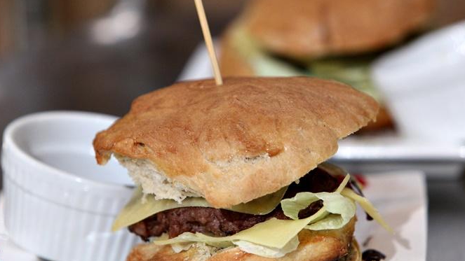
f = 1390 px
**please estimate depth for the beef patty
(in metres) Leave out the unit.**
0.531

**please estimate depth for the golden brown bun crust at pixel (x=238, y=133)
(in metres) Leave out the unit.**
0.520

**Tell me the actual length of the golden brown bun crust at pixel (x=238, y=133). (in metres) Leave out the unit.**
0.105

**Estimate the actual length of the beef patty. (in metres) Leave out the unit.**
0.086

